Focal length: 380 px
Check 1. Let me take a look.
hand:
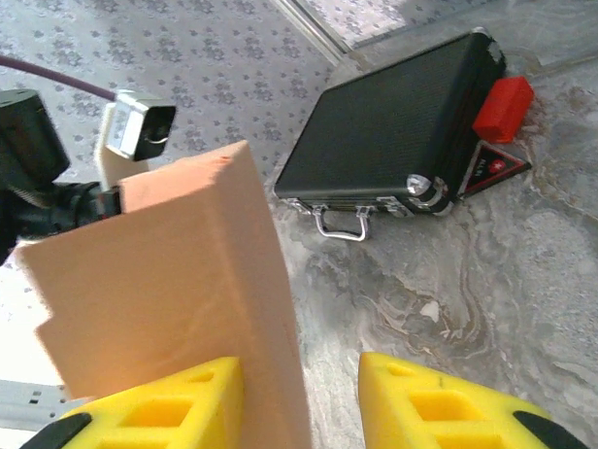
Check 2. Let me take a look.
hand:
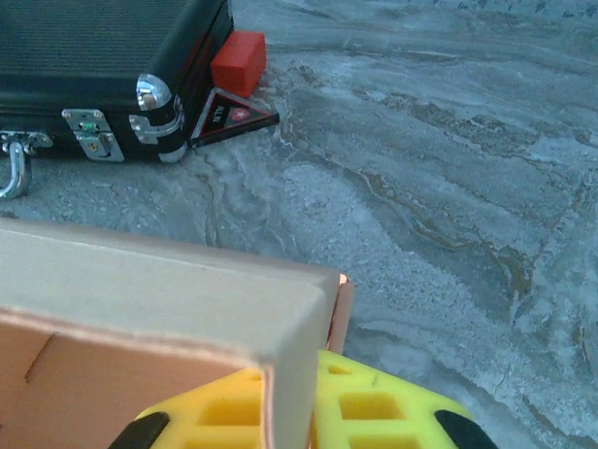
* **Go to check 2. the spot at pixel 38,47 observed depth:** 0.26 m
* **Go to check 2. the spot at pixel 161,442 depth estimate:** 0.06 m
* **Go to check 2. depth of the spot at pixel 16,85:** 0.23 m
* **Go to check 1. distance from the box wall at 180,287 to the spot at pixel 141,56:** 0.75 m
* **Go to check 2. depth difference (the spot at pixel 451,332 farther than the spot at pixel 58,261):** 0.12 m
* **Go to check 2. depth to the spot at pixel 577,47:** 0.37 m
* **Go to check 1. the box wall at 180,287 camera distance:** 0.08 m
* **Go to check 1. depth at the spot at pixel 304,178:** 0.54 m
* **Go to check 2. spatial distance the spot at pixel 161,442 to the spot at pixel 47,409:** 0.17 m
